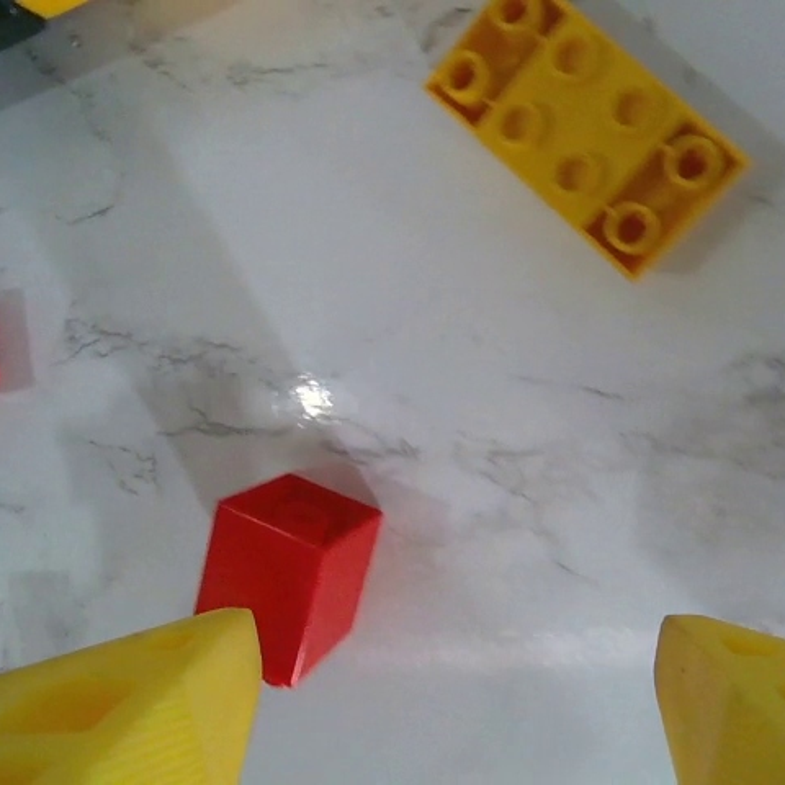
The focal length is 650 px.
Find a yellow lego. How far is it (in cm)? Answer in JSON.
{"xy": [605, 143], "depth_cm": 12.8}
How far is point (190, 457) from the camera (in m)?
0.195
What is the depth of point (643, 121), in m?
0.124
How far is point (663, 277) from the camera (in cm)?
14.7
